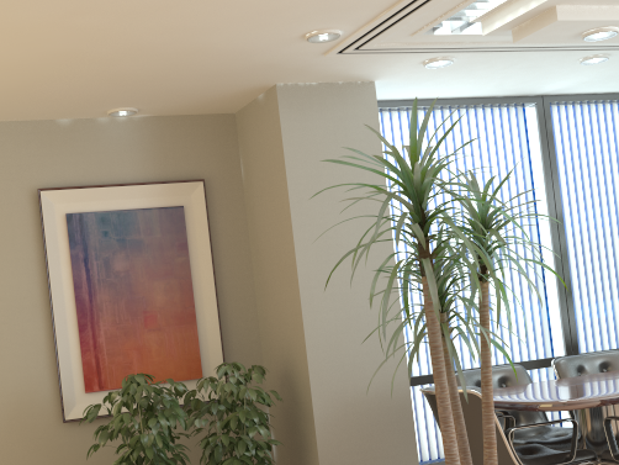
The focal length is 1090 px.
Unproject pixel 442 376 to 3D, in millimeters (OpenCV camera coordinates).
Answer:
(477, 520, 3898)

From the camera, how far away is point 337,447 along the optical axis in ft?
25.4

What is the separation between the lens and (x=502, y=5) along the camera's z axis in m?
6.59

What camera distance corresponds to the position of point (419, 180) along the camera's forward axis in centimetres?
388

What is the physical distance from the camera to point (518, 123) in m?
9.63

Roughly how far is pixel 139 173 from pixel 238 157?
821 millimetres

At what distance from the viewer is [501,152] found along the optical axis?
947 cm

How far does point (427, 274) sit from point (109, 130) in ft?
17.0

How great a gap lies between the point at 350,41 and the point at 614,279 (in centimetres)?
411

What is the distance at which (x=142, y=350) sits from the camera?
26.9 feet

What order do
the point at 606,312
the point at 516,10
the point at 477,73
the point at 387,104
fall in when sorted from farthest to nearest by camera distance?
the point at 606,312 → the point at 387,104 → the point at 477,73 → the point at 516,10

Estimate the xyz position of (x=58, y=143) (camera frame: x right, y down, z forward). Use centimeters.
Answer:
(-189, -66, 820)

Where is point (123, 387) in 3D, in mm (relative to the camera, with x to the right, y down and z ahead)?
(-1239, 1037, 7175)

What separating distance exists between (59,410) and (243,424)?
1.43m

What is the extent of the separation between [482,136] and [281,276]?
8.00ft

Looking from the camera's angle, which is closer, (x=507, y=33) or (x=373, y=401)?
(x=507, y=33)

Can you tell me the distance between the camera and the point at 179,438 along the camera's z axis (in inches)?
301

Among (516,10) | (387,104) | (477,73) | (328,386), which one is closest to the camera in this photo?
(516,10)

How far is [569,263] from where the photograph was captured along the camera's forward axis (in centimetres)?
966

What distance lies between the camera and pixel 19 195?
8.03 m

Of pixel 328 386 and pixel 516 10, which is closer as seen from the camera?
pixel 516 10

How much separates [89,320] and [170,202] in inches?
43.9

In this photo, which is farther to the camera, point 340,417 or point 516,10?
point 340,417
